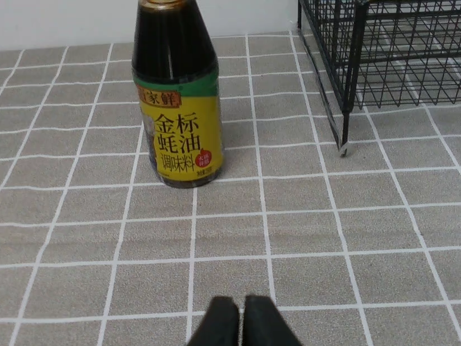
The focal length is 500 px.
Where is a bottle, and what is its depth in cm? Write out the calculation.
Position in the image: (174, 60)
Opposite edges: (138, 95), (218, 90)
Apparent span = √((218 - 138)² + (95 - 90)²) = 80 px
Actual span ≈ 5.2 cm
Depth = focal length · actual span / apparent span = 500 · 5.2 / 80 = 32.5 cm
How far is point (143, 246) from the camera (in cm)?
32.4
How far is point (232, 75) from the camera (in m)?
0.489
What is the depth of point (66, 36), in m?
0.550
